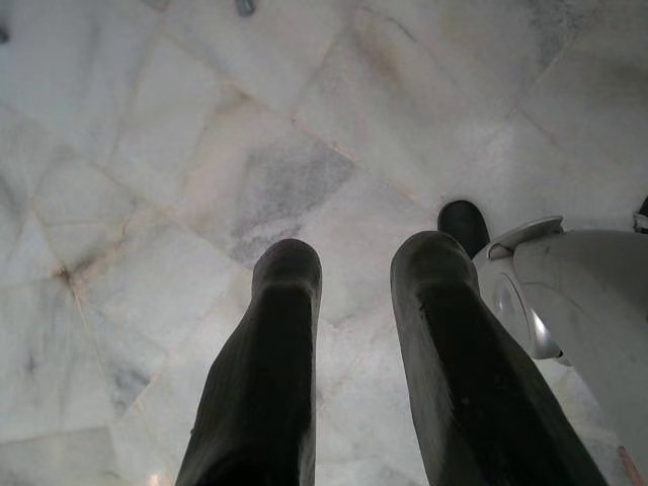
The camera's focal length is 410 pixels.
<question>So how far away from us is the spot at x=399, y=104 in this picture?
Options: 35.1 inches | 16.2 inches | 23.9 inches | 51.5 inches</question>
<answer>23.9 inches</answer>
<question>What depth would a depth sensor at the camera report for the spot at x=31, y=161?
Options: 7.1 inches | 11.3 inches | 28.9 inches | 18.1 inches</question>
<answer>28.9 inches</answer>
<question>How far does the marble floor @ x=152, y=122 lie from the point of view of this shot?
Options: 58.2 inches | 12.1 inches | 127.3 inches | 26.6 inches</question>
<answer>26.6 inches</answer>
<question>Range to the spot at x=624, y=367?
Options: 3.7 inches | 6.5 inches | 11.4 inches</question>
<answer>6.5 inches</answer>
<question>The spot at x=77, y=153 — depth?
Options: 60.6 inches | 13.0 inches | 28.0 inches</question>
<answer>28.0 inches</answer>
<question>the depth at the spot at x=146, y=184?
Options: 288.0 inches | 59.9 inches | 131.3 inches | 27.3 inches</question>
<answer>27.3 inches</answer>
